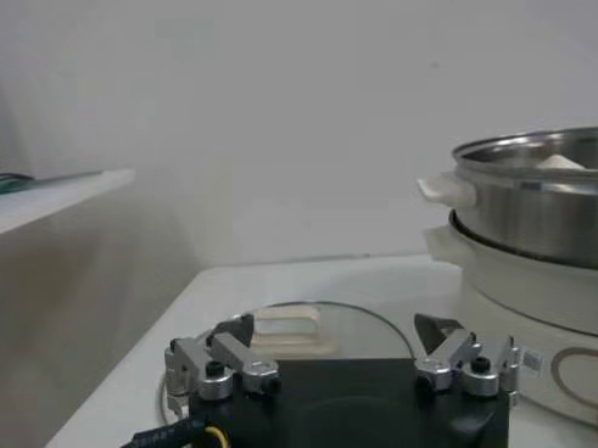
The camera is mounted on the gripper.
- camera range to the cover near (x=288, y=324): 44.3 centimeters
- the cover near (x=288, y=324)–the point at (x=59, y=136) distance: 56.9 centimeters
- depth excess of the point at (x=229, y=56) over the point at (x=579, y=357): 36.5 centimeters
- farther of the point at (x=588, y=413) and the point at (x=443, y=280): the point at (x=443, y=280)
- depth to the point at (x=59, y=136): 72.7 centimeters
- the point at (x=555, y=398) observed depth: 31.6 centimeters
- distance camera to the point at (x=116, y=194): 74.7 centimeters
